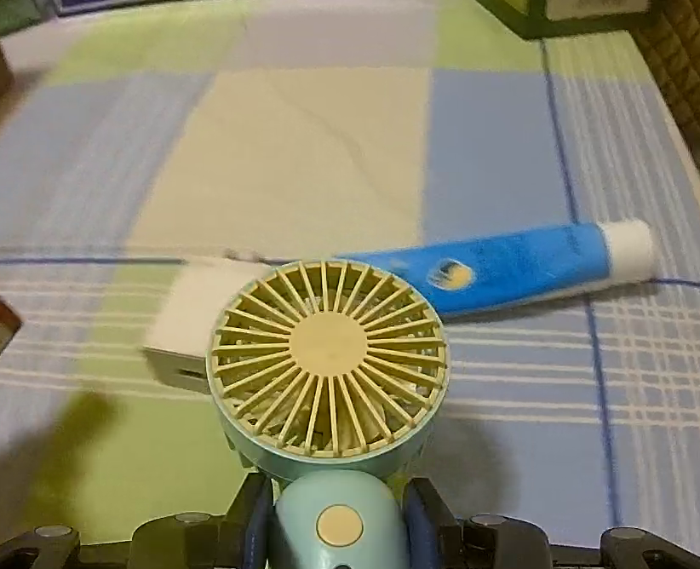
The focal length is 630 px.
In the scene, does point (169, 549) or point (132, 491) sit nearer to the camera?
point (169, 549)

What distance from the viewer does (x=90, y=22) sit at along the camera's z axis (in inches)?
19.73

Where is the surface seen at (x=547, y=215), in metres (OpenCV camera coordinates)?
(0.097, -0.035, 0.303)

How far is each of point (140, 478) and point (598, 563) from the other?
0.617 feet

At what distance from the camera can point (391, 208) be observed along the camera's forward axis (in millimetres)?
313

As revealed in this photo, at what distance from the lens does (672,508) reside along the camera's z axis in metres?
0.20

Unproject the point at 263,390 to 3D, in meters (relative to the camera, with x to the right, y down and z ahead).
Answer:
(-0.019, 0.023, 0.138)

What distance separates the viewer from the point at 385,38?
16.86 inches

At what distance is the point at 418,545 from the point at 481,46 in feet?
1.25

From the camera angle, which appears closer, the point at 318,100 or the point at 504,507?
the point at 504,507

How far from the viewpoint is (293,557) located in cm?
11.6

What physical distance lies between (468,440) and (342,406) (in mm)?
106

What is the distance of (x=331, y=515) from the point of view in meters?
0.12

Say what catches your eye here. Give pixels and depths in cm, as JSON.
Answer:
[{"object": "light fan", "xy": [329, 381], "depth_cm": 13.9}]

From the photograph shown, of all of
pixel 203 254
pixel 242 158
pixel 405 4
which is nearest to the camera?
pixel 203 254

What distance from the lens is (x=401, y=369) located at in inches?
5.57

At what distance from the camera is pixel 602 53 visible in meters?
0.41
